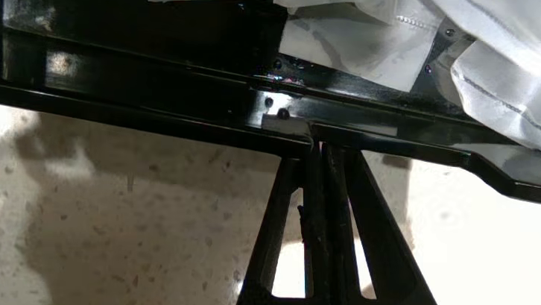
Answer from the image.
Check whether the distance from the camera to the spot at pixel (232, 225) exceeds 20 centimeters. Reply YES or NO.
NO

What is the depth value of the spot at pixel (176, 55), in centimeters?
13.8 centimeters

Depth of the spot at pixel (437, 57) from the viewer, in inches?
5.2 inches

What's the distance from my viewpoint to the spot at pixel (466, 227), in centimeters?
17.2 centimeters

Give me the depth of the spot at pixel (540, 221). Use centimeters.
17.3 centimeters

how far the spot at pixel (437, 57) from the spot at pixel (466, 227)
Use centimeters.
7.0 centimeters

